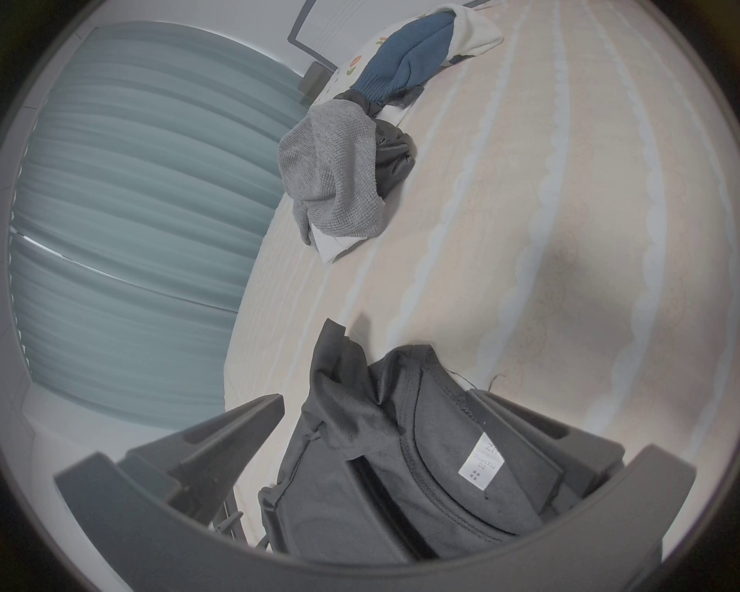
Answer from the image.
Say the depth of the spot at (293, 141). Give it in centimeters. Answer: 20.6
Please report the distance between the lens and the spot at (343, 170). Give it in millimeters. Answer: 174
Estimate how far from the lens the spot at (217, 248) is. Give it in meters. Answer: 1.080
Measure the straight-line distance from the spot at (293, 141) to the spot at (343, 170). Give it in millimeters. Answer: 110
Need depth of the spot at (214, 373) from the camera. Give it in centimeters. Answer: 138.9
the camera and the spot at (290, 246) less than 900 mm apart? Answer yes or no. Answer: yes
